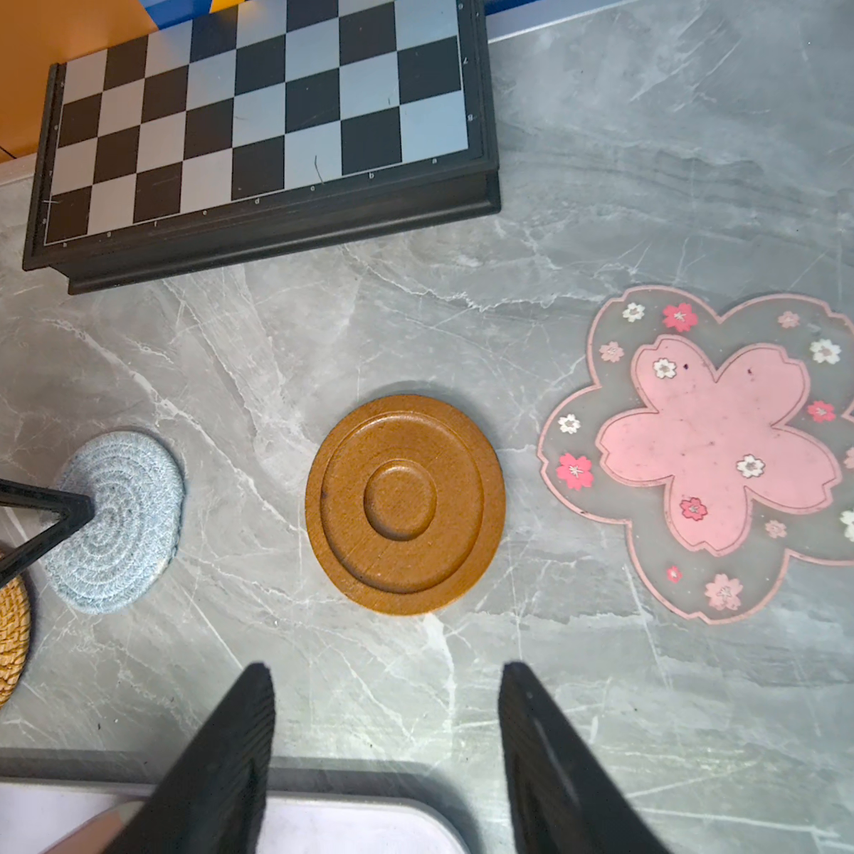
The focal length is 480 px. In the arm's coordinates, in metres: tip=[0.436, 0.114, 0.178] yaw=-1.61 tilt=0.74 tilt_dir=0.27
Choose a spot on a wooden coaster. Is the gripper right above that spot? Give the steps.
Wooden coaster: at (403, 485)
Where the gripper would land: (464, 595)
Error right in the picture: about -0.032 m
Error up in the picture: about 0.053 m
Picture right, in the arm's axes = (cos(yaw), sin(yaw)) = (cos(-1.61), sin(-1.61)) = (-0.039, -0.999)
Picture up, in the arm's axes = (-sin(yaw), cos(yaw)) = (0.999, -0.039)
Move = error right * picture right + error up * picture up = -0.032 * (-0.039, -0.999) + 0.053 * (0.999, -0.039) = (0.054, 0.030) m
Target = tip + move = (0.436, 0.114) + (0.054, 0.030) = (0.490, 0.144) m
Length of the move = sqrt(0.054^2 + 0.030^2) = 0.062 m
Lined up (within 0.02 m)? 0.062 >= 0.02, so no
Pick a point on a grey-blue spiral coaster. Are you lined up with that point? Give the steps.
Grey-blue spiral coaster: at (109, 561)
Where the gripper would land: (464, 595)
Error right in the picture: about -0.221 m
Error up in the picture: about 0.013 m
Picture right, in the arm's axes = (cos(yaw), sin(yaw)) = (cos(-1.61), sin(-1.61)) = (-0.039, -0.999)
Picture up, in the arm's axes = (-sin(yaw), cos(yaw)) = (0.999, -0.039)
Move = error right * picture right + error up * picture up = -0.221 * (-0.039, -0.999) + 0.013 * (0.999, -0.039) = (0.022, 0.220) m
Target = tip + move = (0.436, 0.114) + (0.022, 0.220) = (0.458, 0.334) m
Length of the move = sqrt(0.022^2 + 0.220^2) = 0.221 m
Lined up (within 0.02 m)? 0.221 >= 0.02, so no
